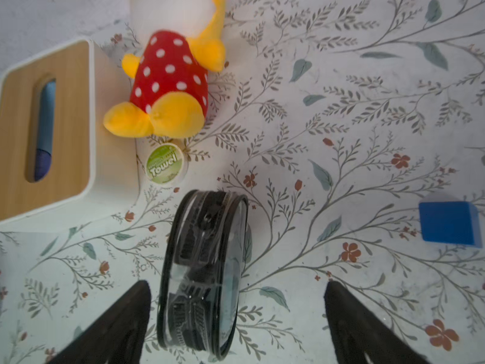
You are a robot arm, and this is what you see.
### To point my fingers straight at the white box near [38, 135], up or down in my image?
up

### Which way to the black-rimmed case near [205, 271] from the tool tip, left or right?
left

### How far off is the white box near [38, 135] from whoever took this picture?
208 millimetres

